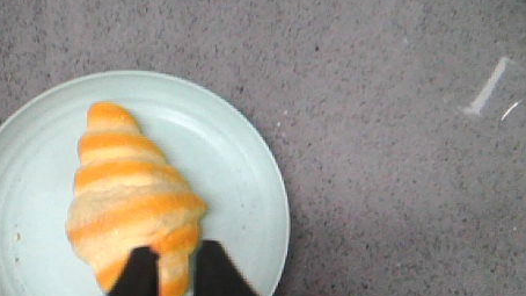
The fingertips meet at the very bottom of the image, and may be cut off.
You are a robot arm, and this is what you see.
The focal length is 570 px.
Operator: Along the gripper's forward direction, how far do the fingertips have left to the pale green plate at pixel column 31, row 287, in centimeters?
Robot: 19.7 cm
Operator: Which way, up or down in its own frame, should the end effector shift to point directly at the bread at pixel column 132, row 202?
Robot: Down
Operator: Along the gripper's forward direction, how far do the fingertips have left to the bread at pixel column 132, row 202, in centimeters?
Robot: 19.3 cm
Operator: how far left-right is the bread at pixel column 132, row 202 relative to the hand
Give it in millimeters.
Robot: Left 25 mm
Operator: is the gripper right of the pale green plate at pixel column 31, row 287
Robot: Yes
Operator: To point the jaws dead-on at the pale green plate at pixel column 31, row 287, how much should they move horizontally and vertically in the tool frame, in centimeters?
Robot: Left 8.9 cm, then down 14.1 cm
